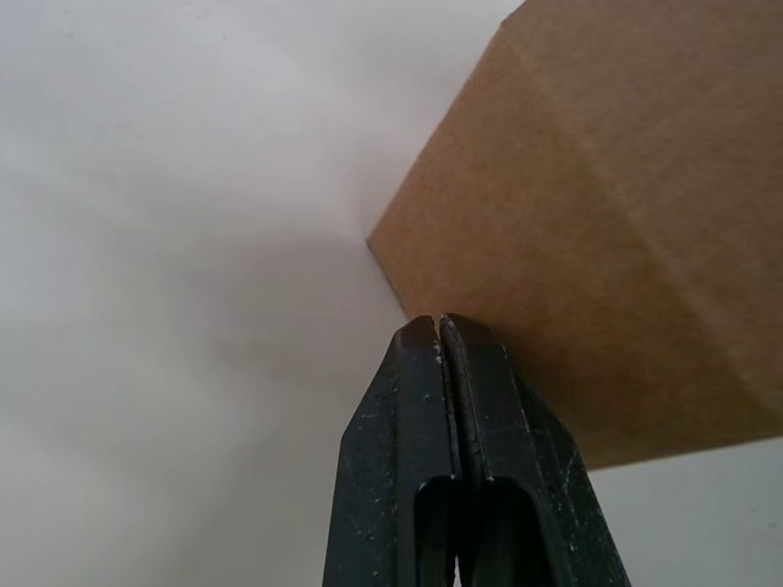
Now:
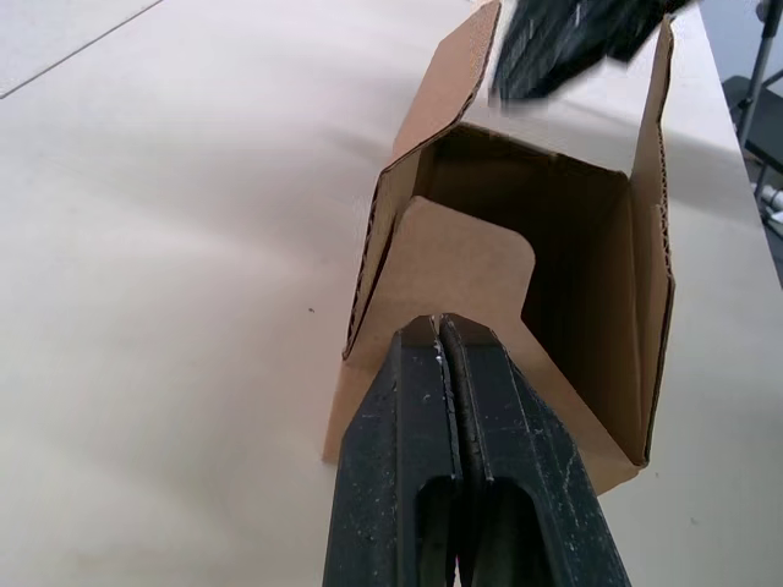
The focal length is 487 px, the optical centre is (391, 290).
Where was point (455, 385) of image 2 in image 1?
on the gripper
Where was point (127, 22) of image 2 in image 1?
out of view
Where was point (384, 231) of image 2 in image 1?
moved
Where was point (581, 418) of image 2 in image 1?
on the gripper
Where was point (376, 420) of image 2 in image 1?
on the gripper
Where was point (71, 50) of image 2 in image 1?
out of view
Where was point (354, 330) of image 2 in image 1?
moved
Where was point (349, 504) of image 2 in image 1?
on the gripper
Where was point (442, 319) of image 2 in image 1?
on the gripper
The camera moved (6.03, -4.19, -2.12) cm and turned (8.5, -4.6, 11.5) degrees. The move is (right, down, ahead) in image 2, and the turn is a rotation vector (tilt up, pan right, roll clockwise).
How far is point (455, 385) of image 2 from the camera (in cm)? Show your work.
Match in image 1: it moves with the camera, so can't triangulate
Estimated depth ≈ 7.0 cm
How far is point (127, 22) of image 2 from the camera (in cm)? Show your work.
Match in image 1: out of view, so can't triangulate
Estimated depth ≈ 28.3 cm
